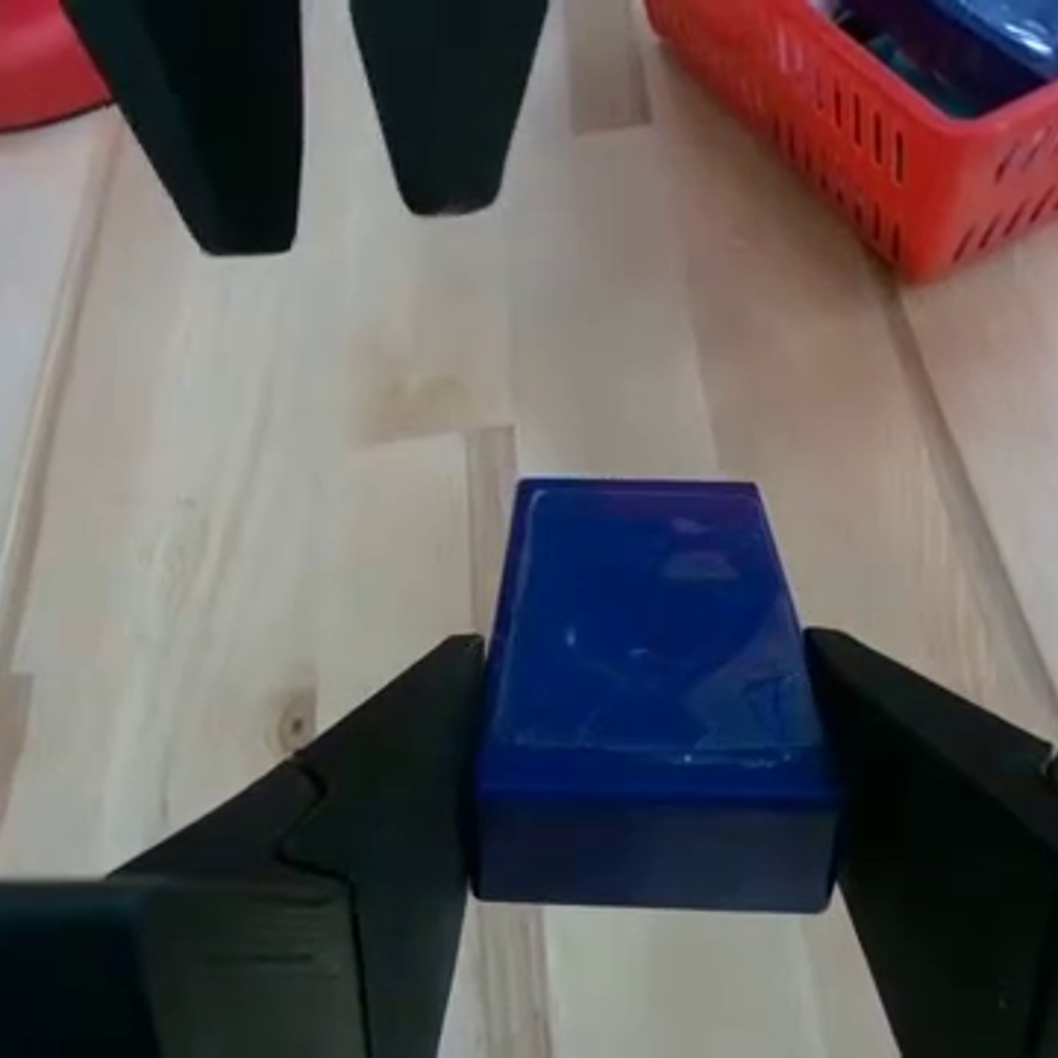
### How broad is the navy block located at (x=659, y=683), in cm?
Probably around 3.2 centimeters.

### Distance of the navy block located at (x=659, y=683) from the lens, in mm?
95 millimeters or so.

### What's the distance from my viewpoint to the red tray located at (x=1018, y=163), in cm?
19.4 centimeters from the camera.

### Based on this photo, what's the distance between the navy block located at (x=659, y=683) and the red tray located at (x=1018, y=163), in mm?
roughly 156 millimeters

